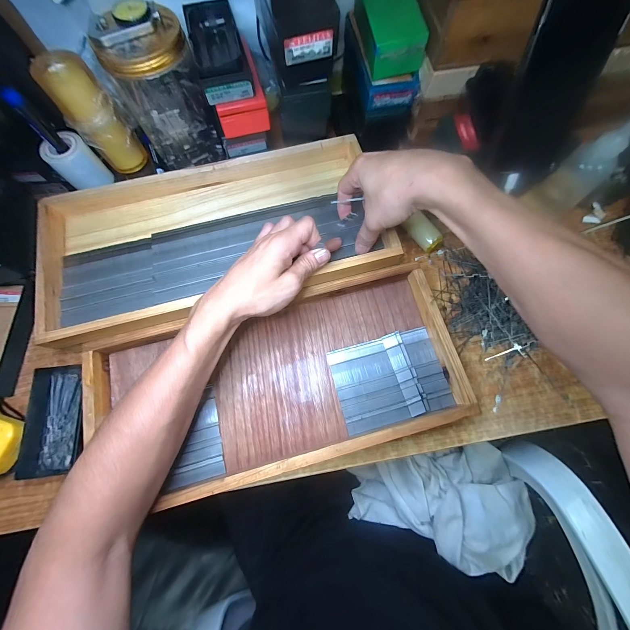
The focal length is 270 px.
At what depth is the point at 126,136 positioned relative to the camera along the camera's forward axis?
0.376 m

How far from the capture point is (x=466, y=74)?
324 mm

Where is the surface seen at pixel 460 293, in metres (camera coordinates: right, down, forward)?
(0.204, -0.030, 0.380)

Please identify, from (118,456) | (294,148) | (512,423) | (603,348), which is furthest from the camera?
(294,148)

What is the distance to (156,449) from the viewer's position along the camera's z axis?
236 mm

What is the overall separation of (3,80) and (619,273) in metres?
0.629

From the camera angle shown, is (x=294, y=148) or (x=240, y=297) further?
(x=294, y=148)

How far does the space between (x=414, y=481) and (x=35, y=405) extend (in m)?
0.521

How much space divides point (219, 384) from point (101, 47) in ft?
1.248

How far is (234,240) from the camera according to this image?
367 mm

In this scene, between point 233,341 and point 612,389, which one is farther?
point 233,341

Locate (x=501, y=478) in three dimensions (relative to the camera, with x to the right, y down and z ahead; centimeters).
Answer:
(33.2, 29.2, 48.4)

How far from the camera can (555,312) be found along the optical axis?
0.661 feet

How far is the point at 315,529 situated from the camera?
0.450 m

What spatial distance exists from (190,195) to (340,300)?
0.265 meters

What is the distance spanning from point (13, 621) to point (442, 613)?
0.362 m

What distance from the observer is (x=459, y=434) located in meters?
0.331

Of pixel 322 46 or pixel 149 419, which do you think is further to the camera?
pixel 322 46

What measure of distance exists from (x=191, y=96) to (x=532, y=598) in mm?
1001

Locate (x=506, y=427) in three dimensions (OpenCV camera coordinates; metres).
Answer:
(0.236, 0.139, 0.335)

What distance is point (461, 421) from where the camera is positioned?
1.096 feet

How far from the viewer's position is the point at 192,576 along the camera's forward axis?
1.951ft

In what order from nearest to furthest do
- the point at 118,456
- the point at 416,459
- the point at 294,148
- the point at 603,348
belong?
the point at 603,348 → the point at 118,456 → the point at 294,148 → the point at 416,459
